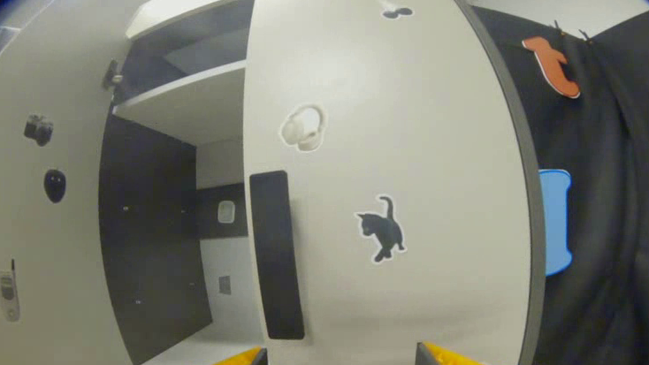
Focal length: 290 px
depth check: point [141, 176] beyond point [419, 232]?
yes
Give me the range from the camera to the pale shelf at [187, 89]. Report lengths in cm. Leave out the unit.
35.1
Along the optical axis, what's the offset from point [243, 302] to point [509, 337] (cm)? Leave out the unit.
-33.5
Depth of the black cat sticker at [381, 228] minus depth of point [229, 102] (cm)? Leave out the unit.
-19.9
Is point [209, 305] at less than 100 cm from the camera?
yes
